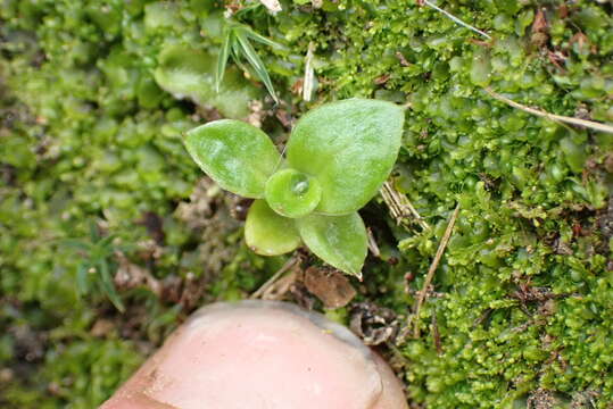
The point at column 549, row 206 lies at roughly 2 inches from the camera.
